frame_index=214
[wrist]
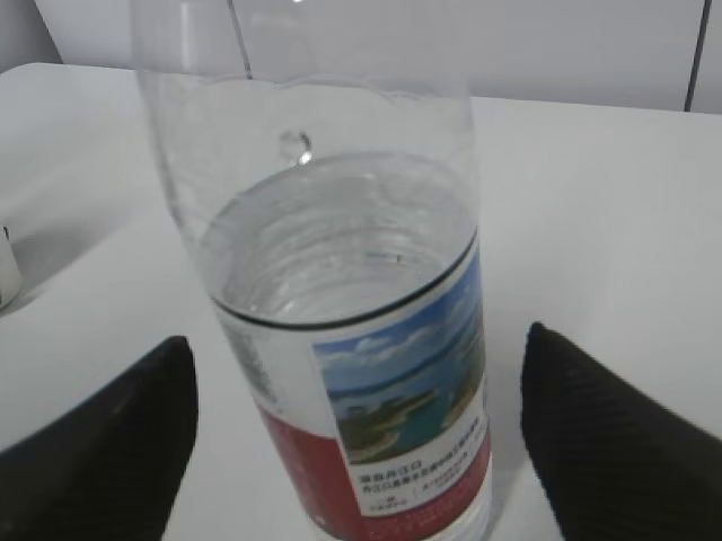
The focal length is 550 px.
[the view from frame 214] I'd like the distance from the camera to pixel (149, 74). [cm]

66.1 cm

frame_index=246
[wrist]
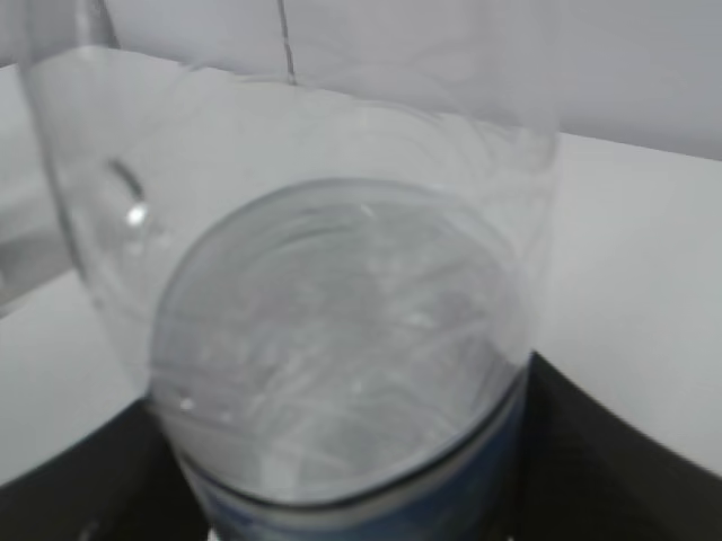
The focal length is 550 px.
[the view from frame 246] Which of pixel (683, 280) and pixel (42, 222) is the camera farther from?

pixel (42, 222)

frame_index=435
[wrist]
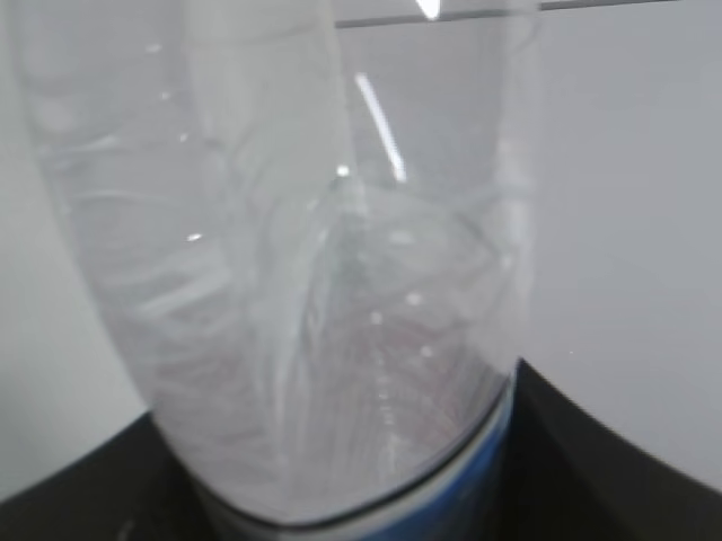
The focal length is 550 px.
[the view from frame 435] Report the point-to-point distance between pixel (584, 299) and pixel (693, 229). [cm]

6.1 cm

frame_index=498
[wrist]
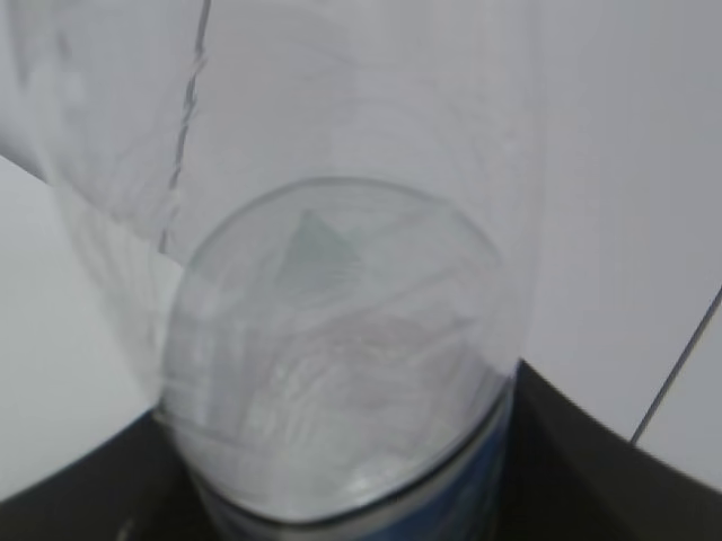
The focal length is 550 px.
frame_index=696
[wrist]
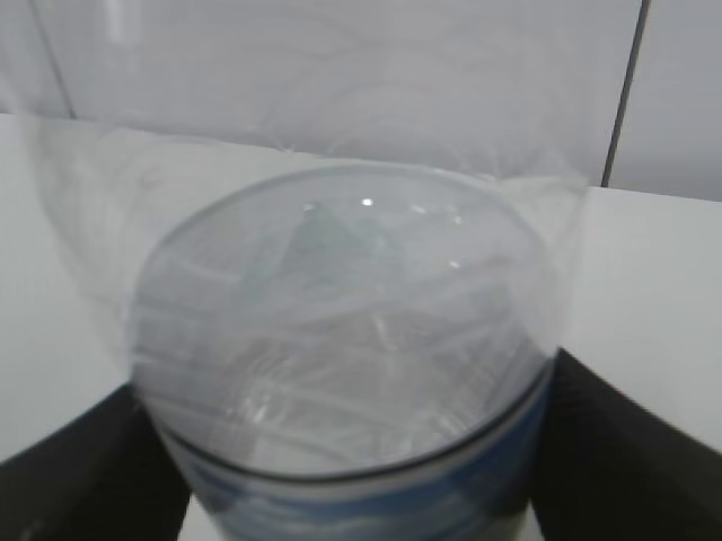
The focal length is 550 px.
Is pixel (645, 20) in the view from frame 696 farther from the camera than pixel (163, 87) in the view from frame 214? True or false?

false

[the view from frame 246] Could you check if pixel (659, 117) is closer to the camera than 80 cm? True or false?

true

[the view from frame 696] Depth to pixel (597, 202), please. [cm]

30.5 cm

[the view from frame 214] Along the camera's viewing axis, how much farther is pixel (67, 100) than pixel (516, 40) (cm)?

22.0 cm

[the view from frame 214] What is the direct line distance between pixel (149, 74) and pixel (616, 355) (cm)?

61.1 cm

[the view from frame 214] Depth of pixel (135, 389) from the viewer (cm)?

9.0 cm

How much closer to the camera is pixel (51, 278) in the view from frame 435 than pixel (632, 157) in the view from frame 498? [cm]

5.4 cm

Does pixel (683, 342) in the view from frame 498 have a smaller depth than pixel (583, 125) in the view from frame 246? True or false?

true

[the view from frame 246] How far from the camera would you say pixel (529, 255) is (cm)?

29.2 cm

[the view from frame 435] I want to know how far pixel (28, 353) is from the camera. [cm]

23.5 cm

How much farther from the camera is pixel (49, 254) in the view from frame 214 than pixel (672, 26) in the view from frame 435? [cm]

11.5 cm

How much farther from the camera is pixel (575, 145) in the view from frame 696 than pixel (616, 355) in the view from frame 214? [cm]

8.2 cm

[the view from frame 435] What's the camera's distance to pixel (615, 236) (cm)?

26.6 cm

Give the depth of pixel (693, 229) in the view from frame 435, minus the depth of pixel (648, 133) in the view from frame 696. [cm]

-4.1 cm

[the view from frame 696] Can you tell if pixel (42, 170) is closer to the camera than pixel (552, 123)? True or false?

false

